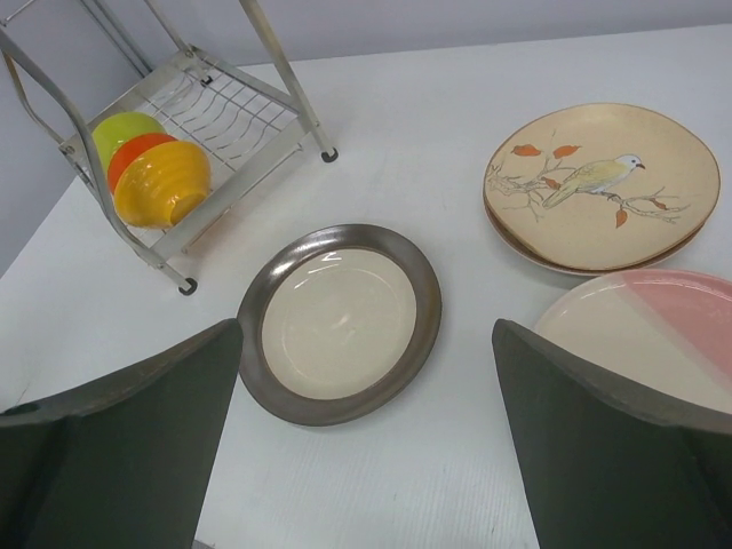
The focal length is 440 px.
tool tip to the plate at [601, 185] = 16.0 inches.
the yellow bowl at [164, 183] distance (gripper tips) = 16.8 inches.
